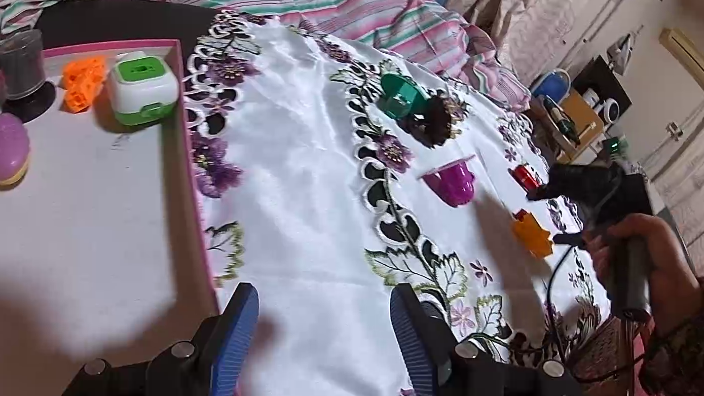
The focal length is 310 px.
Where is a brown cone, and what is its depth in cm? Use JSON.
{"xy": [436, 118], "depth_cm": 34.7}
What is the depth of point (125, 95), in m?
0.166
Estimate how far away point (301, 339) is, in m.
0.159
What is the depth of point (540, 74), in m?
1.551
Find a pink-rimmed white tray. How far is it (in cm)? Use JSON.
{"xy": [180, 91], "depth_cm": 20.0}
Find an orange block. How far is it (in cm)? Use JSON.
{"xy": [84, 83], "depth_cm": 17.7}
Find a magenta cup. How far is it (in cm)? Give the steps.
Pixel: (455, 181)
Opposite edges: (443, 166), (460, 206)
Apparent span = sqrt((460 - 443)^2 + (206 - 166)^2) = 43 px
Real span ≈ 4.4 cm
Distance from the camera = focal length * real span / apparent span = 310 * 4.4 / 43 = 31.7 cm
